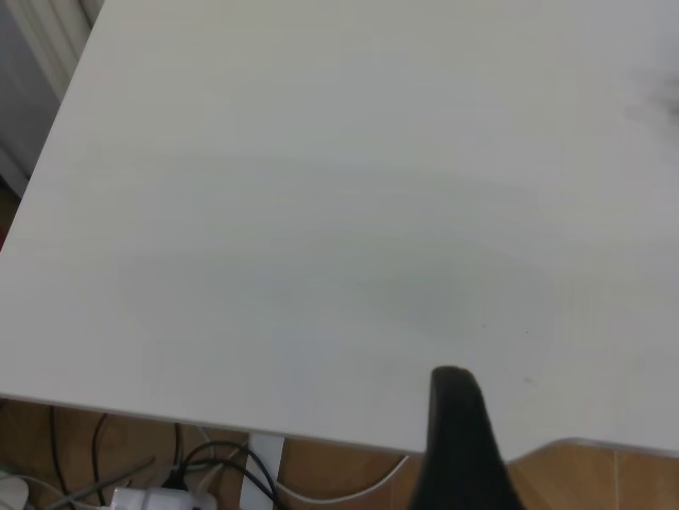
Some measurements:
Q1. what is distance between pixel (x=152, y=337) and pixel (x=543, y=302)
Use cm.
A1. Taking depth into account, pixel (x=152, y=337) and pixel (x=543, y=302) are 29.9 centimetres apart.

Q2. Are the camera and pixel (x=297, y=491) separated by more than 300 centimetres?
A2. No.

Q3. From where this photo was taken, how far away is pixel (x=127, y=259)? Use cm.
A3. The camera is separated from pixel (x=127, y=259) by 52.5 centimetres.

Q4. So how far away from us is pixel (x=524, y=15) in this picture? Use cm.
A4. The camera is separated from pixel (x=524, y=15) by 63.1 centimetres.

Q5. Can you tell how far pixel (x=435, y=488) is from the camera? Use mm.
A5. Pixel (x=435, y=488) lies at roughly 86 millimetres from the camera.

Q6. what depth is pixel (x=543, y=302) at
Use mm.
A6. Pixel (x=543, y=302) is at a depth of 497 millimetres.

